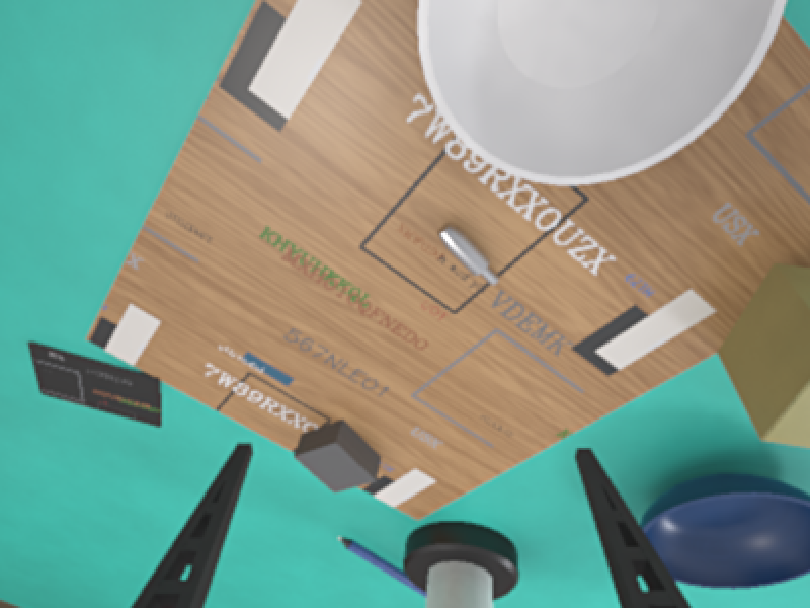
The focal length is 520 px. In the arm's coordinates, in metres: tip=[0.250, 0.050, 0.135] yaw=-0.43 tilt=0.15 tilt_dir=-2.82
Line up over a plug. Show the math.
Plug: pixel (466, 252)
Spot straight below the gripper: (441, 238)
Offset right in the picture ≈ 0.012 m
Offset up in the picture ≈ 0.000 m
Picture right, in the arm's axes = (cos(yaw), sin(yaw)) = (cos(-0.43), sin(-0.43)) = (0.909, -0.417)
Picture up, in the arm's axes = (-sin(yaw), cos(yaw)) = (0.417, 0.909)
Move = offset right × picture right + offset up × picture up = 0.012 × (0.909, -0.417) + 0.000 × (0.417, 0.909) = (0.011, -0.005) m
New position = tip + move = (0.250, 0.050) + (0.011, -0.005) = (0.261, 0.045) m
Distance to move = √(0.011² + (-0.005)²) = 0.012 m
Lined up already (within 0.02 m)? 0.012 < 0.02, so yes
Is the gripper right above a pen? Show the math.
Pen: pixel (379, 562)
Spot straight below the gripper: (441, 238)
Offset right in the picture ≈ -0.038 m
Offset up in the picture ≈ -0.315 m
Picture right, in the arm's axes = (cos(yaw), sin(yaw)) = (cos(-0.43), sin(-0.43)) = (0.909, -0.417)
Picture up, in the arm's axes = (-sin(yaw), cos(yaw)) = (0.417, 0.909)
Move = offset right × picture right + offset up × picture up = -0.038 × (0.909, -0.417) + (-0.315) × (0.417, 0.909) = (-0.166, -0.270) m
New position = tip + move = (0.250, 0.050) + (-0.166, -0.270) = (0.084, -0.220) m
Distance to move = √((-0.166)² + (-0.270)²) = 0.317 m
Lined up (within 0.02 m)? 0.317 ≥ 0.02, so no
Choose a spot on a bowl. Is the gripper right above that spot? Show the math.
Bowl: pixel (598, 29)
Spot straight below the gripper: (441, 238)
Offset right in the picture ≈ 0.052 m
Offset up in the picture ≈ 0.091 m
Picture right, in the arm's axes = (cos(yaw), sin(yaw)) = (cos(-0.43), sin(-0.43)) = (0.909, -0.417)
Picture up, in the arm's axes = (-sin(yaw), cos(yaw)) = (0.417, 0.909)
Move = offset right × picture right + offset up × picture up = 0.052 × (0.909, -0.417) + 0.091 × (0.417, 0.909) = (0.085, 0.061) m
New position = tip + move = (0.250, 0.050) + (0.085, 0.061) = (0.335, 0.111) m
Distance to move = √(0.085² + 0.061²) = 0.105 m
Lined up (within 0.02 m)? 0.105 ≥ 0.02, so no
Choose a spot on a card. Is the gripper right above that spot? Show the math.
Card: pixel (98, 384)
Spot straight below the gripper: (441, 238)
Offset right in the picture ≈ -0.223 m
Offset up in the picture ≈ -0.129 m
Picture right, in the arm's axes = (cos(yaw), sin(yaw)) = (cos(-0.43), sin(-0.43)) = (0.909, -0.417)
Picture up, in the arm's axes = (-sin(yaw), cos(yaw)) = (0.417, 0.909)
Move = offset right × picture right + offset up × picture up = -0.223 × (0.909, -0.417) + (-0.129) × (0.417, 0.909) = (-0.257, -0.024) m
New position = tip + move = (0.250, 0.050) + (-0.257, -0.024) = (-0.007, 0.026) m
Distance to move = √((-0.257)² + (-0.024)²) = 0.258 m
Lined up (within 0.02 m)? 0.258 ≥ 0.02, so no
